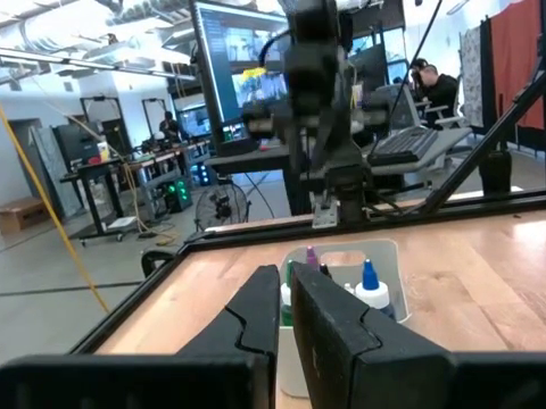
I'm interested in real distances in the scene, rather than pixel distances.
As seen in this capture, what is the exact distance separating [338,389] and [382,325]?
0.048 feet

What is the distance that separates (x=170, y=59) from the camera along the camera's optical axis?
5.24 meters

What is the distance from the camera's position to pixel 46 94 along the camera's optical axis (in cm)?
499.2

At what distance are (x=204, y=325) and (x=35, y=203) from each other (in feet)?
20.91

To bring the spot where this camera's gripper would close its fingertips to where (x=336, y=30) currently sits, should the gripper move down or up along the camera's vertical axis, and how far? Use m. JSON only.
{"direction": "up", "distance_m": 0.232}

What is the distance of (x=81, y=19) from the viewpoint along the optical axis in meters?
4.32

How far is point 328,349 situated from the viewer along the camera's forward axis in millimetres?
73

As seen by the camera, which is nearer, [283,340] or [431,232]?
[283,340]

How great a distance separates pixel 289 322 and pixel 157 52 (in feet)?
18.31

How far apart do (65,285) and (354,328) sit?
3.69m

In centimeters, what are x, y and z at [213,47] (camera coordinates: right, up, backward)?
(-21.1, 55.1, -127.9)

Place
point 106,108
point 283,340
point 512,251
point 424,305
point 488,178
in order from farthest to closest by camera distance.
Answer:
point 106,108 → point 488,178 → point 512,251 → point 424,305 → point 283,340

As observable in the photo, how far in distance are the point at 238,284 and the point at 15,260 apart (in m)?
4.92

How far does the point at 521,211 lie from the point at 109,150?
14.137 feet

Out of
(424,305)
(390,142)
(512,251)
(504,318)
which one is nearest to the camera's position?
(504,318)

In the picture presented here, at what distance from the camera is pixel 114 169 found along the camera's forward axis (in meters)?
4.22

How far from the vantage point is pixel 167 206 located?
192.78 inches

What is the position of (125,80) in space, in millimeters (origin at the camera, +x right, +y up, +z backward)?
(-2168, 1831, -5271)

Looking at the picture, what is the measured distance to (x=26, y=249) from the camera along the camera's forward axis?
15.492 ft

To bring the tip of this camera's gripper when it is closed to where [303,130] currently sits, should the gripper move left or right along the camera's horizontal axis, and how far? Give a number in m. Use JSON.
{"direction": "right", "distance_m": 0.033}

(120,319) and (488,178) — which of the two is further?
(488,178)

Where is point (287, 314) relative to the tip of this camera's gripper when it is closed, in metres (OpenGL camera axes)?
(0.011, -0.082, -0.235)

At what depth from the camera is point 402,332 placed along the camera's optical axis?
0.217ft

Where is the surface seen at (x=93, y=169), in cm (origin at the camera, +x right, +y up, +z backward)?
(-208.5, 40.4, -413.7)

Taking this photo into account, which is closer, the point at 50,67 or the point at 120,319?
the point at 120,319

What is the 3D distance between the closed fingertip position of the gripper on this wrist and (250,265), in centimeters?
59.8

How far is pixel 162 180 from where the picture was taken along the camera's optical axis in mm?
4707
